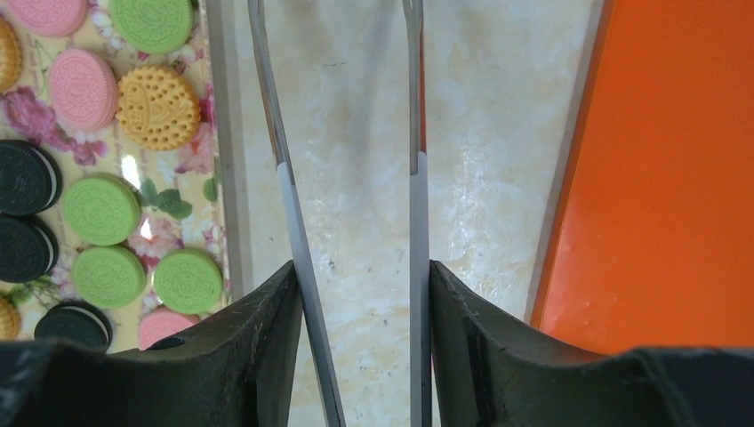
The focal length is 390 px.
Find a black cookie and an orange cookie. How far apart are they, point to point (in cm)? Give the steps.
Black cookie: pixel (29, 173), depth ≈ 22.8 cm
Orange cookie: pixel (158, 115), depth ≈ 22.3 cm
Difference in the image plane ≈ 8.8 cm
Depth difference = 22.8 − 22.3 = 0.5 cm
Distance = √(difference in the image plane² + depth difference²) = √(8.8² + 0.5²) = 8.8 cm
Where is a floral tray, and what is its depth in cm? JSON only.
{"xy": [173, 175], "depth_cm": 24.3}
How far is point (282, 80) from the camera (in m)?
0.23
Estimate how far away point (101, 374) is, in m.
0.04
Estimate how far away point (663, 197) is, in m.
0.25
